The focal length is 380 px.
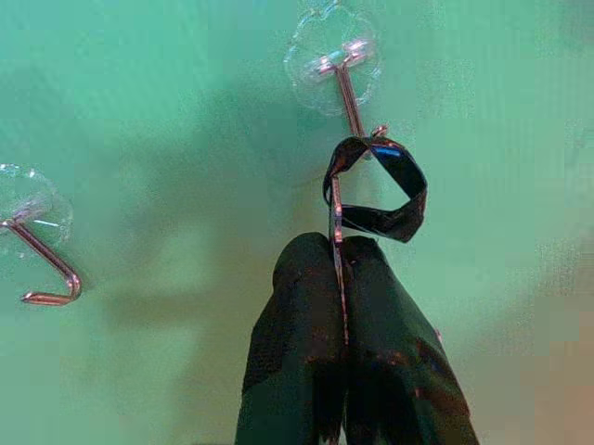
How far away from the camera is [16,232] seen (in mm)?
103

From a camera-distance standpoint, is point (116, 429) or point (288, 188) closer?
point (288, 188)

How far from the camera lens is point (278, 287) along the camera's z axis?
78 millimetres

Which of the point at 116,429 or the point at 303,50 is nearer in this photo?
the point at 303,50

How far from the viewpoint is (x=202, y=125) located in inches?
4.02

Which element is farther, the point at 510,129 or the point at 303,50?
the point at 510,129

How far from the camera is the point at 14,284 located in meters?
0.11

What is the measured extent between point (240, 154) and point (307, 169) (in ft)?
0.07

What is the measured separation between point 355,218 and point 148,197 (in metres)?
0.06

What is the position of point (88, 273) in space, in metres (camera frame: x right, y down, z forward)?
(-0.065, 0.016, 0.116)

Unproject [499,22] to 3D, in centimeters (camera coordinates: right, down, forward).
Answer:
(5.6, -5.6, 10.5)

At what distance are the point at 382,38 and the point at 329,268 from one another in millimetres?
65

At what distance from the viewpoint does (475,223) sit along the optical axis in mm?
138

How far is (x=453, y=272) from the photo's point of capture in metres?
0.15

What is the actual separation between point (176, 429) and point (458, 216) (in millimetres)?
141

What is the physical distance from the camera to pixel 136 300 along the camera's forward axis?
0.12 m

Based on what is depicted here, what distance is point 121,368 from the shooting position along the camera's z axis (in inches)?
5.36

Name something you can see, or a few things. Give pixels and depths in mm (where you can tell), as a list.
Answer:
- clear wall hook (345, 79)
- thin metal key (336, 217): 106 mm
